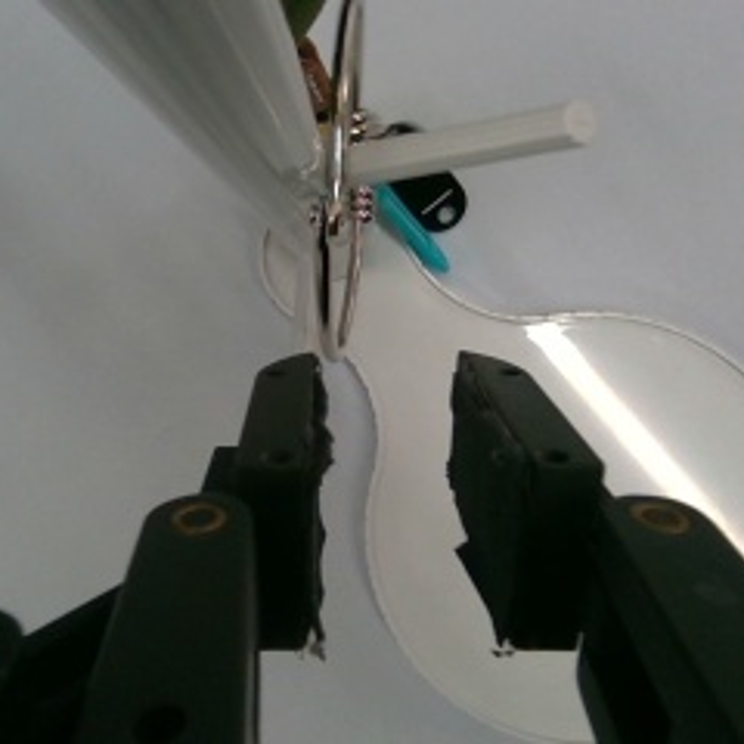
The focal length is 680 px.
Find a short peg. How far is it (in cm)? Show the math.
Position in the image: (478, 141)
Edges: (348, 167), (592, 121)
Span in the image = √((592 - 348)² + (167 - 121)²) = 248 px
Physical span ≈ 4.4 cm
Depth = focal length · physical span / span in the image = 680 · 4.4 / 248 = 12.1 cm
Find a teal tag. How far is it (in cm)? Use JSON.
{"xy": [416, 240], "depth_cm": 26.0}
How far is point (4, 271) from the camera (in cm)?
28.7
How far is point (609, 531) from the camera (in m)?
0.072
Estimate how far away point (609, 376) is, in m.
0.259
